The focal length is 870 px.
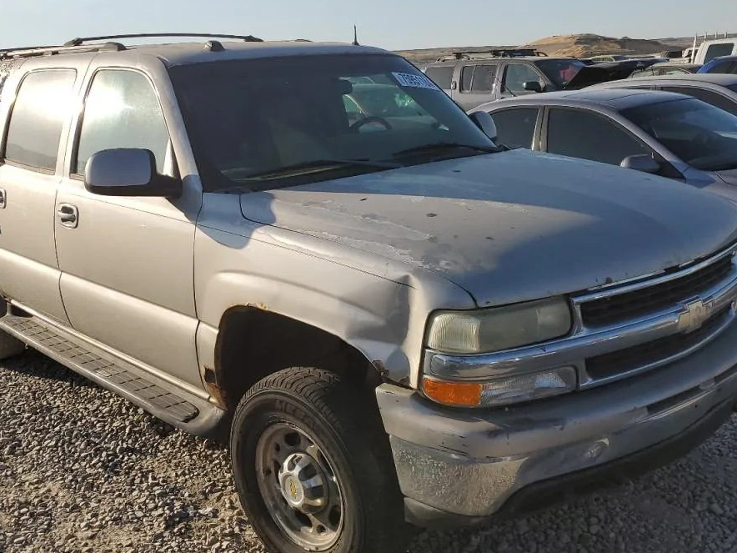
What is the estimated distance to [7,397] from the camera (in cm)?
523

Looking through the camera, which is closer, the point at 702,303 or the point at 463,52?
the point at 702,303

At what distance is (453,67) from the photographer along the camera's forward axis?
15.0m

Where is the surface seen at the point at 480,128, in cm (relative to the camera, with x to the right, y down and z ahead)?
(60, -79, 472)

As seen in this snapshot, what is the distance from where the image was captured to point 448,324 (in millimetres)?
2662

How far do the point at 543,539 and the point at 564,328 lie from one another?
1.18 metres

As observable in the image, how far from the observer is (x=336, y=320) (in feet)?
9.45

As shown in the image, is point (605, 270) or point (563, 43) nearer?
point (605, 270)

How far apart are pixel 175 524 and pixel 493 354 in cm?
181

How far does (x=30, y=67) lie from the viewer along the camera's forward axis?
494 cm

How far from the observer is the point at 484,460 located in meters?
2.64

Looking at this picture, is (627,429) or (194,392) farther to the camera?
(194,392)

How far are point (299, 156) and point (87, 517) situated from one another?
185 centimetres

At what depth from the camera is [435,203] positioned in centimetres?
325

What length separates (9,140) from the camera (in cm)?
493

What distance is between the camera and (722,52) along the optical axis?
64.4 feet

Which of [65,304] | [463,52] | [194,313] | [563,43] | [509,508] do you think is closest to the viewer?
[509,508]

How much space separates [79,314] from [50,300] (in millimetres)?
357

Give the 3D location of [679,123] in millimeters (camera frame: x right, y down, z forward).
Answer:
(2310, -1142, 6661)

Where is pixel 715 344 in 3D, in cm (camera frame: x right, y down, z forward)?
(126, 25, 326)

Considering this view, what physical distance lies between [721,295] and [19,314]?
13.1 ft

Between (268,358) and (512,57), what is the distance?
1270 centimetres

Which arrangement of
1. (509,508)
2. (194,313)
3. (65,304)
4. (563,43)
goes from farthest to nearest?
1. (563,43)
2. (65,304)
3. (194,313)
4. (509,508)
